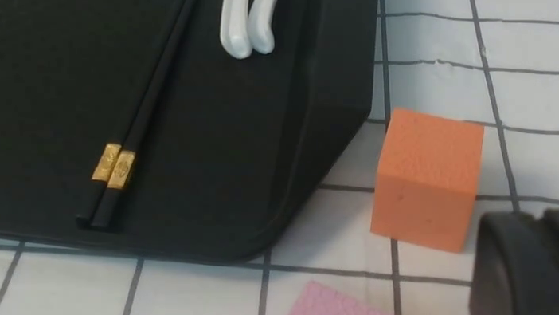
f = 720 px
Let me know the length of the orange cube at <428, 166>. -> That's around 1.9 inches.
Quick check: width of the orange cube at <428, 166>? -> Approximately 1.4 inches.
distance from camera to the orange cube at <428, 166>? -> About 10.5 inches from the camera.
